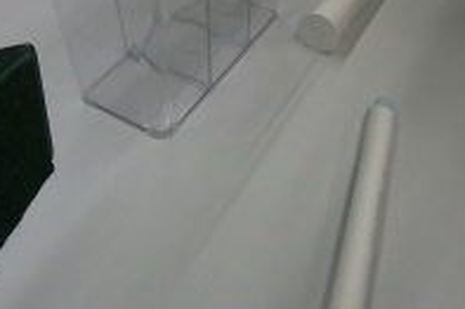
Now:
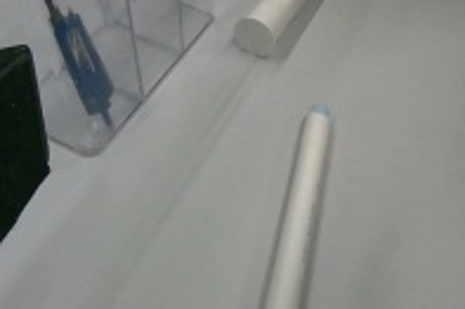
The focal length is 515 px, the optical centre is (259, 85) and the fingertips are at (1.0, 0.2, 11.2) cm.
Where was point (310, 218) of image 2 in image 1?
[377, 204]
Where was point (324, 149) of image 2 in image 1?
[389, 141]
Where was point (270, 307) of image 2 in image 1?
[339, 286]
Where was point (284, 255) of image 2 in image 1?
[352, 237]
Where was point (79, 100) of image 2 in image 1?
[152, 83]
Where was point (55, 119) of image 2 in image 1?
[128, 100]
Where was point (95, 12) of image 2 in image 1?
[171, 1]
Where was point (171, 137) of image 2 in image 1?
[236, 125]
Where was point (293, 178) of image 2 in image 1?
[359, 166]
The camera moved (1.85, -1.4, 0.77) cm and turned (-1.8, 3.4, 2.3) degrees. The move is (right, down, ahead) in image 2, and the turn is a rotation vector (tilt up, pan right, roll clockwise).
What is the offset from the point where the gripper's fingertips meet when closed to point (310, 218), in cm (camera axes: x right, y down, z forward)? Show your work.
In image 1: (377, 204)
Lens distortion: small
Without the rotation = (377, 204) rotated by (1.8, -3.4, -2.3) degrees = (349, 182)
Parallax in x = 349 - 310 = 39 px
Pixels from centre = 349 - 259 = 90 px
Depth = (focal length · move right - pixels from centre · move ahead) / parallax = (515 · 1.85 - 90 · 0.77) / 39 = (952.75 - 69.3) / 39 = 883.45 / 39 = 22.7 cm
Right of the camera = (x - centre x) · depth / focal length = (310 - 259) · 22.7 / 515 = 2.2 cm
Down from the camera = (y - centre y) · depth / focal length = (218 - 85) · 22.7 / 515 = 5.9 cm
From the fingertips = (right, down, depth) - fingertips = (2.2, 5.9, 22.7) - (1.0, 0.2, 11.2) = (1.2, 5.7, 11.5) cm
If I closed now, would that point be between the fingertips? no
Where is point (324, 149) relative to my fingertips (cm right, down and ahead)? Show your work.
In image 1: (389, 141)
Lens distortion: small
Without the rotation = (389, 141) rotated by (1.8, -3.4, -2.3) degrees = (358, 119)
Parallax in x = 358 - 324 = 34 px
Pixels from centre = 358 - 259 = 99 px
Depth = (focal length · move right - pixels from centre · move ahead) / parallax = (515 · 1.85 - 99 · 0.77) / 34 = (952.75 - 76.23) / 34 = 876.52 / 34 = 25.8 cm
Right of the camera = (x - centre x) · depth / focal length = (324 - 259) · 25.8 / 515 = 3.3 cm
Down from the camera = (y - centre y) · depth / focal length = (149 - 85) · 25.8 / 515 = 3.2 cm
From the fingertips = (right, down, depth) - fingertips = (3.3, 3.2, 25.8) - (1.0, 0.2, 11.2) = (2.3, 3.0, 14.6) cm
If I closed now, would that point be between the fingertips? no
